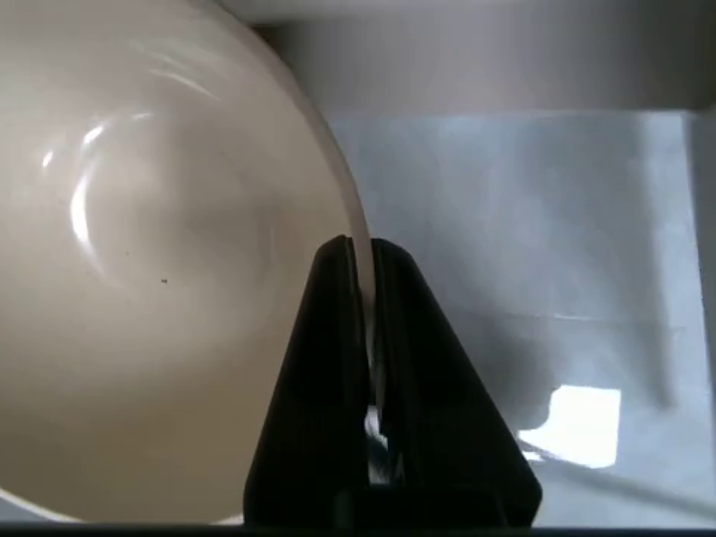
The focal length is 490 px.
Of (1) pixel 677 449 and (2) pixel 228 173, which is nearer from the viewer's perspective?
(2) pixel 228 173

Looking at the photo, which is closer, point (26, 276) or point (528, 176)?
point (26, 276)

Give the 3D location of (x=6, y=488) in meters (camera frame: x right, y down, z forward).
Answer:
(-0.098, 0.061, 0.128)

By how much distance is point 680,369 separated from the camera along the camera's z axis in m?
0.592

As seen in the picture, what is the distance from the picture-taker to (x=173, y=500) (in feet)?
0.432

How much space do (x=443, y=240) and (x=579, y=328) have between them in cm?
19.5

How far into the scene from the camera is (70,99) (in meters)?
0.145

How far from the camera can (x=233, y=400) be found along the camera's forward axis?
0.147 meters

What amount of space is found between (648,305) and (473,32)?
0.372 metres

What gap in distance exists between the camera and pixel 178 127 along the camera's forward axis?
147mm

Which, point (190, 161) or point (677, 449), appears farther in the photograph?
point (677, 449)

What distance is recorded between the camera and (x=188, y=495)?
0.132 metres

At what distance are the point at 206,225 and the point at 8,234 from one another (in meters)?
0.065

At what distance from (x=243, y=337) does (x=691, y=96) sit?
471 mm

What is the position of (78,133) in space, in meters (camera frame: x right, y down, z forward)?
(-0.090, -0.043, 0.150)

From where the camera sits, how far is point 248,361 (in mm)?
151

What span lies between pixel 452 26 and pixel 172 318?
440mm

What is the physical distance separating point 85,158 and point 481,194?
20.59 inches

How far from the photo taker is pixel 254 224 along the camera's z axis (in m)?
0.151

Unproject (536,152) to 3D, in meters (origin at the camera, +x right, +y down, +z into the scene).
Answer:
(0.213, -0.139, 0.597)

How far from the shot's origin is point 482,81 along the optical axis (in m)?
0.488
